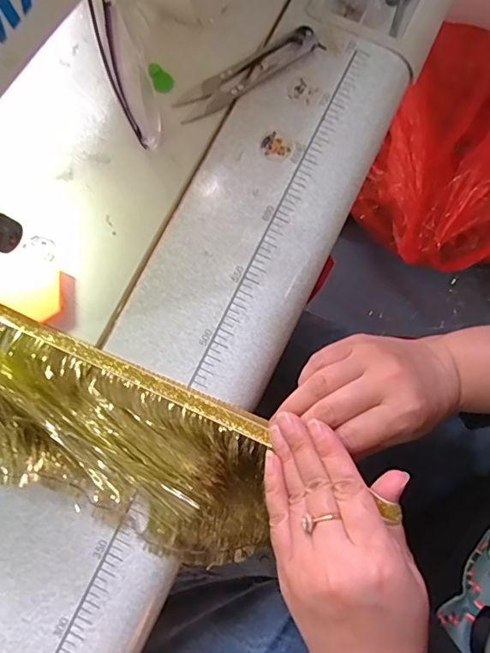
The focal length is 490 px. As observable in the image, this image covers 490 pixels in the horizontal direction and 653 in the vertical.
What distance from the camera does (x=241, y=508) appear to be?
1.176ft

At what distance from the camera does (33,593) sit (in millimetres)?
308

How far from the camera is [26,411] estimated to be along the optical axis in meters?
0.319

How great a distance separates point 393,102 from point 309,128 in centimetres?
7.7

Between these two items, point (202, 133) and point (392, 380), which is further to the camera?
point (202, 133)

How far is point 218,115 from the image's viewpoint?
36.9 cm

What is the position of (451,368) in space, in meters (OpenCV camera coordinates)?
(0.140, 0.028, 0.332)

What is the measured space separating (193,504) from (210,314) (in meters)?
0.126

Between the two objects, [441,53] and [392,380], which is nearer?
[392,380]

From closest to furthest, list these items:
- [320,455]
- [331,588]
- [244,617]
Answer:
[331,588], [320,455], [244,617]

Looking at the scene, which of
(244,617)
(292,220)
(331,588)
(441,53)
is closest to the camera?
(331,588)

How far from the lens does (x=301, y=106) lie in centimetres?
37.1

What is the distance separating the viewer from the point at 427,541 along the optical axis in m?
0.414

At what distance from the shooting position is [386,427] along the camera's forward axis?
0.289 meters

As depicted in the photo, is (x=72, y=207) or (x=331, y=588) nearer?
(x=331, y=588)

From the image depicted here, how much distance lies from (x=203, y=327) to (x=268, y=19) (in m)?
0.263

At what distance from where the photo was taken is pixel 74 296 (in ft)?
1.130

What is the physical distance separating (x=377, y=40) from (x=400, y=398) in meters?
0.282

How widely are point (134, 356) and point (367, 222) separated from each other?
76.3 centimetres

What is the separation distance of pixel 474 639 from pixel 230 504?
16.7cm

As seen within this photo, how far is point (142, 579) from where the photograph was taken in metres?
0.312

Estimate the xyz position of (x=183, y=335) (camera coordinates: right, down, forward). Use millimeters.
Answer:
(-42, 6, 339)

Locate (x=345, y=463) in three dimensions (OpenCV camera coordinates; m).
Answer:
(0.057, 0.078, 0.277)
